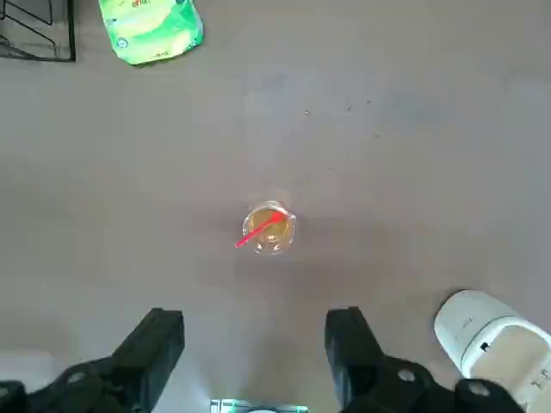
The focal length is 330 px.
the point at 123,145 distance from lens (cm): 58.1
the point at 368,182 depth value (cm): 58.3
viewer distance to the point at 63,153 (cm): 58.6
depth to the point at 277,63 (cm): 55.0
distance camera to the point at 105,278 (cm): 62.7
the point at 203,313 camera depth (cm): 63.6
